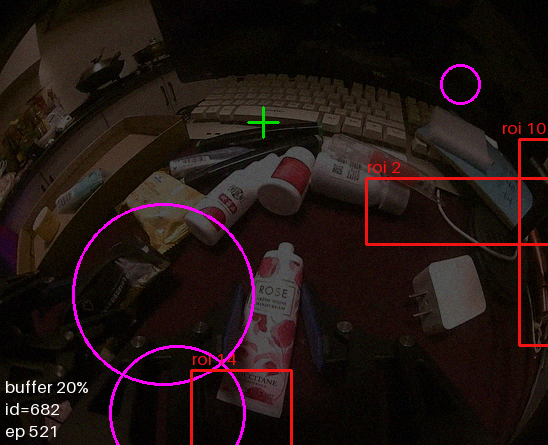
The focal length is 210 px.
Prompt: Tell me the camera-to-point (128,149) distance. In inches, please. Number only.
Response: 10.6

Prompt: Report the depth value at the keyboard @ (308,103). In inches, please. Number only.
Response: 8.6

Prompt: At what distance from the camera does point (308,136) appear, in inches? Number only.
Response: 7.7

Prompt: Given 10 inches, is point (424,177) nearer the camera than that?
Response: Yes

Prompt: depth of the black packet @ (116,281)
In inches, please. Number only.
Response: 4.2

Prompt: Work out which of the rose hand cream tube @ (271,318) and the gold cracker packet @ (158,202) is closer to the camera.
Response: rose hand cream tube

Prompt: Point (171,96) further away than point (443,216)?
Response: Yes

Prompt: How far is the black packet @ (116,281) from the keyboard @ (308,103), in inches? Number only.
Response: 10.4

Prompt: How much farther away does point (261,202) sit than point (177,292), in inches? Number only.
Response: 1.0

